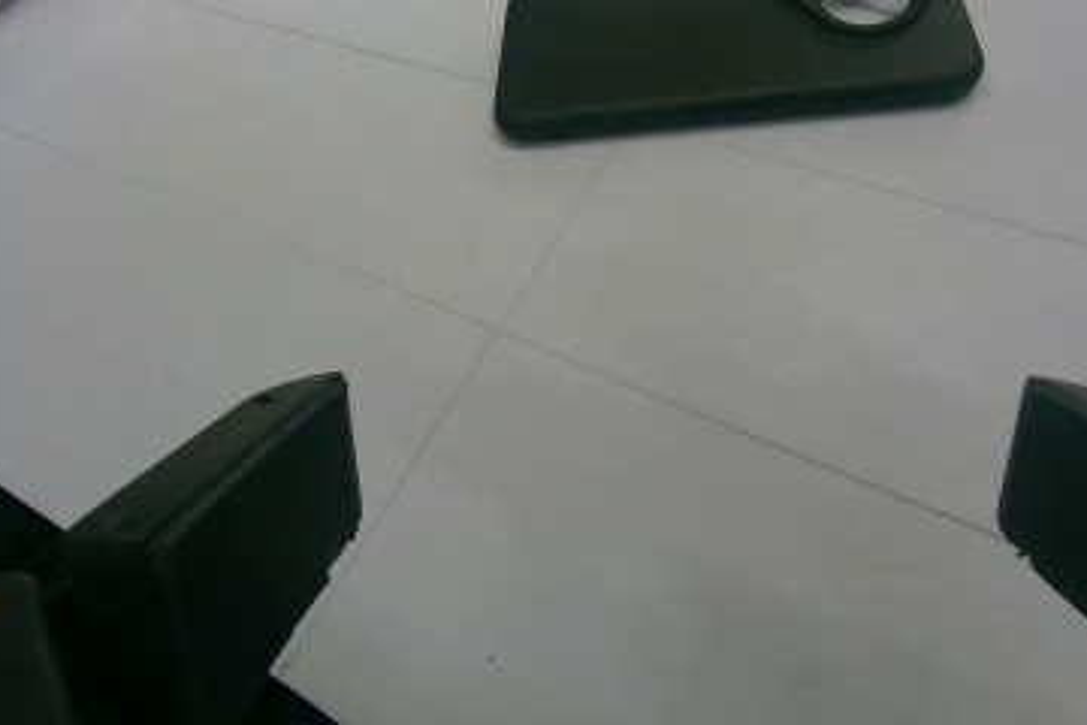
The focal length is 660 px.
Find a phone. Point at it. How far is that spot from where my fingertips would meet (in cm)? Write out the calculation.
Where the fingertips would meet: at (666, 412), depth ≈ 11.2 cm
Phone: at (732, 58), depth ≈ 22.8 cm
Ahead = object depth − fingertip depth = 22.8 − 11.2 = 11.6 cm
Right of the fingertips ≈ 3.3 cm
Down from the fingertips ≈ -11.5 cm
Total distance = √(ahead² + right² + down²) = √(11.6² + 3.3² + (-11.5)²) = 16.7 cm
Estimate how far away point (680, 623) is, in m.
0.160
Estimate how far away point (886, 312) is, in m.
0.188
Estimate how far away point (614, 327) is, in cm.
19.8
